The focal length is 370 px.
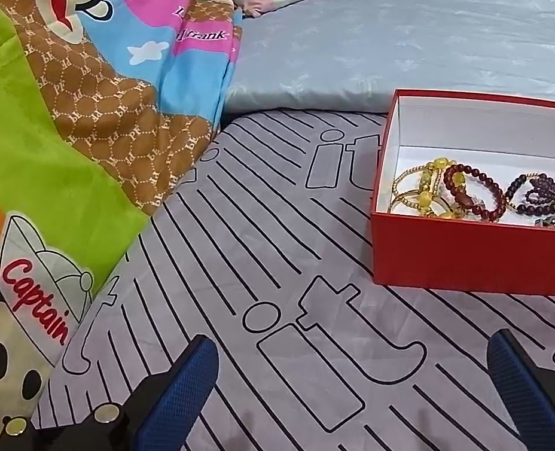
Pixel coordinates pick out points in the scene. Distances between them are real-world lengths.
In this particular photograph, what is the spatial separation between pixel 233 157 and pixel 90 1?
1.078 ft

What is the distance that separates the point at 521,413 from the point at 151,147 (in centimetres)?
46.0

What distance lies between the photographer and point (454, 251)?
19.6 cm

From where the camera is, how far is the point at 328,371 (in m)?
0.20

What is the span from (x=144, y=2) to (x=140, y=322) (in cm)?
53.0

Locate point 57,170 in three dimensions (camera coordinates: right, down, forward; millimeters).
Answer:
(-209, -51, 298)

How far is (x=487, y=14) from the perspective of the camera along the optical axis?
0.61m

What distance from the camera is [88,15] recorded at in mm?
398

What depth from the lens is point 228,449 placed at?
182mm

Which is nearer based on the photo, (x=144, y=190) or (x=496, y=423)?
(x=496, y=423)

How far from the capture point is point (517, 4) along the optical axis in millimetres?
667

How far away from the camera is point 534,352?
0.565 feet

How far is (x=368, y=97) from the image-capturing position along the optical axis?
392mm

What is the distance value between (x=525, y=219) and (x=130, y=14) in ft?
1.97

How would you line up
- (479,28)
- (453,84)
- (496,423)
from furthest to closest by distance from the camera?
(479,28) > (453,84) > (496,423)

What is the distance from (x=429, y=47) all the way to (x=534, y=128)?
0.831 ft

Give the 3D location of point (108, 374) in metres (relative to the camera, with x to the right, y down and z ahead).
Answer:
(-0.127, 0.105, 0.232)

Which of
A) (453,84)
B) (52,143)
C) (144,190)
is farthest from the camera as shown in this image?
(144,190)

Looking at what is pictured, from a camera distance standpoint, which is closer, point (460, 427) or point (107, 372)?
point (460, 427)

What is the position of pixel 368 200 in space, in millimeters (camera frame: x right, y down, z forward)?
(77, -22, 304)

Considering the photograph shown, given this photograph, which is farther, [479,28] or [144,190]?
[479,28]

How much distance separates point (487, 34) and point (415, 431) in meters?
0.63

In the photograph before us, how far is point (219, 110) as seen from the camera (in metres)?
0.46
